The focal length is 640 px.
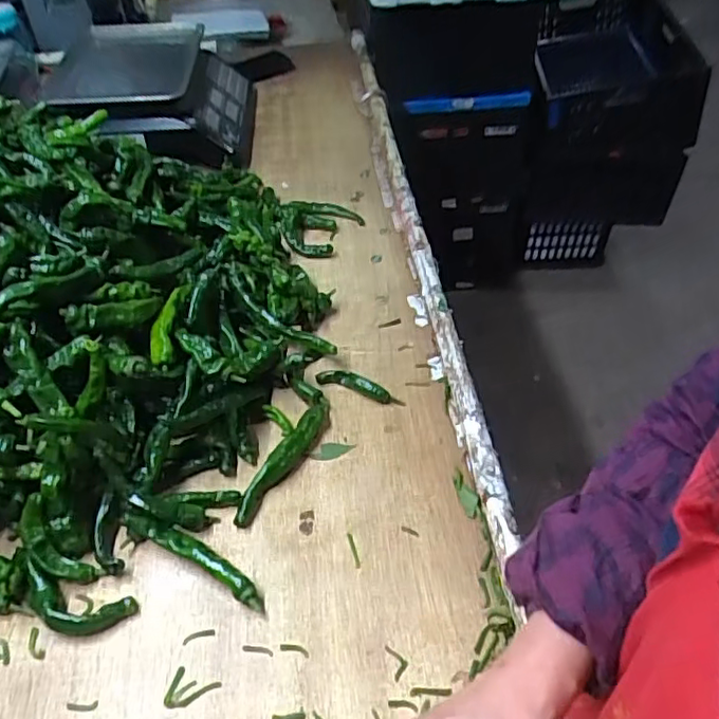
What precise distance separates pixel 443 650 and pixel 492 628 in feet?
0.152

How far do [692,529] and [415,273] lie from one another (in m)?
0.677

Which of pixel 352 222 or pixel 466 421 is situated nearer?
pixel 466 421

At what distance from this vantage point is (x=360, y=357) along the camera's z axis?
788 mm

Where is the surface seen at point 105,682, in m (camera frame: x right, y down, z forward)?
(-0.209, 0.266, 0.528)

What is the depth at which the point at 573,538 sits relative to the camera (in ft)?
1.214

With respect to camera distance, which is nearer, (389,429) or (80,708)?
(80,708)

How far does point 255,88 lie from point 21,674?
1266 millimetres

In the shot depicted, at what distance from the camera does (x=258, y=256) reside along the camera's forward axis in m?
0.811

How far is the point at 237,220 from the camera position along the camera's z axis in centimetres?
89.8

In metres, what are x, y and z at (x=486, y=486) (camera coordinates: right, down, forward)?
(0.125, 0.125, 0.628)

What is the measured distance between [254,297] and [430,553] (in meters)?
0.387

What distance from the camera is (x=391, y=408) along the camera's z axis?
725 millimetres

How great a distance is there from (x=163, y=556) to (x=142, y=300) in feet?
0.853

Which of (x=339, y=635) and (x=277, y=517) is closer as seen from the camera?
(x=339, y=635)

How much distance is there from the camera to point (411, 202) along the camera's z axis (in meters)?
1.008

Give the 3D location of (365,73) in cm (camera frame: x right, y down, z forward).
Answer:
(1.4, -67.6, 151.7)

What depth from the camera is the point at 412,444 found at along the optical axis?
69.3cm

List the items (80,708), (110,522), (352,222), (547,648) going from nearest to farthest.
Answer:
(547,648) < (80,708) < (110,522) < (352,222)

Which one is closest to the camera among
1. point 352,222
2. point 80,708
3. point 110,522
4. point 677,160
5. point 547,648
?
point 547,648

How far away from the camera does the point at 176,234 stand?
79.9cm

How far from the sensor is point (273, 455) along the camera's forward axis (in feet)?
2.147

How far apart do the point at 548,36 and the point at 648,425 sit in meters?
2.164
